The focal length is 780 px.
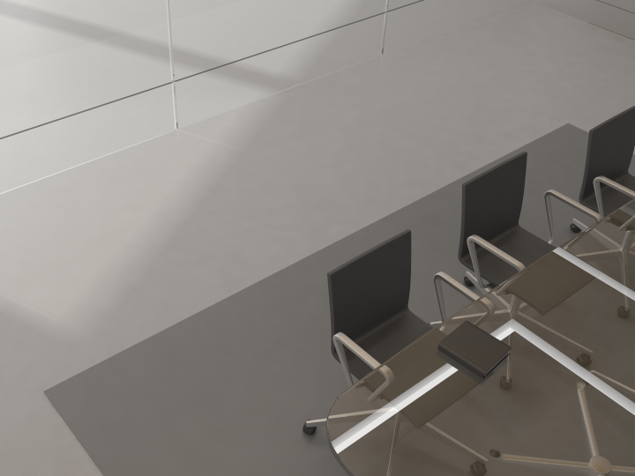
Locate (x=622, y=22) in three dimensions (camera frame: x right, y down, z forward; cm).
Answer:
(248, -176, 650)

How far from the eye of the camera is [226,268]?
4.02m

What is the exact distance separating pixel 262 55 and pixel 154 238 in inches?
67.2

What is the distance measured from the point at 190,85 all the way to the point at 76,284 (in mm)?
1679

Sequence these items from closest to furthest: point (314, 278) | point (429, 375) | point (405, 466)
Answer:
point (405, 466), point (429, 375), point (314, 278)

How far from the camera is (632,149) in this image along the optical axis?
13.2ft

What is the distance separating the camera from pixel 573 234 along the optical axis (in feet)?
14.4

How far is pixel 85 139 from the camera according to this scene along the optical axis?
4.64 meters

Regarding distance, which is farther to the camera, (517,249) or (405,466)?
(517,249)

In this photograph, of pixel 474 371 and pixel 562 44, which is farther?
pixel 562 44

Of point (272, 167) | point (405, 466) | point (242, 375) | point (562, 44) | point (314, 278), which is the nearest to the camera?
point (405, 466)

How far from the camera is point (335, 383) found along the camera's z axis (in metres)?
3.45

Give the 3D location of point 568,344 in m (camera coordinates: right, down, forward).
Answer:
(0.85, 0.36, 2.70)

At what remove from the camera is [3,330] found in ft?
11.8

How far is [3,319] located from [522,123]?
3.52 meters

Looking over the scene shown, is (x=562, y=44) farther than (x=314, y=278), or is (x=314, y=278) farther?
(x=562, y=44)

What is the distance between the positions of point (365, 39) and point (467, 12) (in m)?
1.18

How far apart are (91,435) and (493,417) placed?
5.43 feet

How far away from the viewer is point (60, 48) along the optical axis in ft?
13.9

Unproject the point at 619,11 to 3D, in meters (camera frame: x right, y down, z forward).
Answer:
(2.45, -1.85, 6.48)

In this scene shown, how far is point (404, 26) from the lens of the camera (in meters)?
6.10

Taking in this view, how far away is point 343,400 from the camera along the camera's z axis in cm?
246

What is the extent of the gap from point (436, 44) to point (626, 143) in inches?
103
